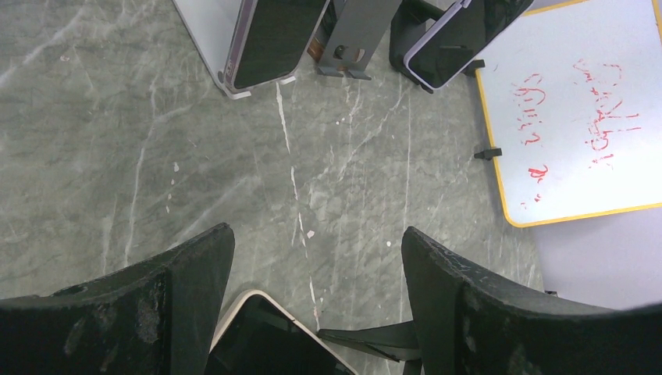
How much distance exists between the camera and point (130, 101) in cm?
22.4

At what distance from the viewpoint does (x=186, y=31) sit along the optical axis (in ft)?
0.843

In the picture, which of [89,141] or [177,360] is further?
[89,141]

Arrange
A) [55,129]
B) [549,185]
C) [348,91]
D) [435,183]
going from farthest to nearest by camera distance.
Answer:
[549,185]
[435,183]
[348,91]
[55,129]

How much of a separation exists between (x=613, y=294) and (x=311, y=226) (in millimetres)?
708

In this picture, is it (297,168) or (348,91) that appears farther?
(348,91)

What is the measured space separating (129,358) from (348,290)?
0.273 meters

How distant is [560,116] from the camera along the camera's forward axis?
54.1 centimetres

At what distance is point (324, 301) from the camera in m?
0.309

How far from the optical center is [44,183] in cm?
18.8

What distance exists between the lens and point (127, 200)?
0.214m

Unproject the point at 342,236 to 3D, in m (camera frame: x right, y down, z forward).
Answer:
(0.012, 0.046, 0.336)

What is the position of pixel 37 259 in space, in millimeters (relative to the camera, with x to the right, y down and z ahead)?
(-159, 38, 181)

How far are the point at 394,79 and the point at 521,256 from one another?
438 millimetres

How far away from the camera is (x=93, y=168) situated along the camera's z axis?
0.671 feet

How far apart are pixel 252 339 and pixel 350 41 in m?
0.283

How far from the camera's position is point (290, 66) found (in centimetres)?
28.1

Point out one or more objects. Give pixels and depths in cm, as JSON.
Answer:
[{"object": "phone", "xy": [262, 336], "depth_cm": 25.0}]
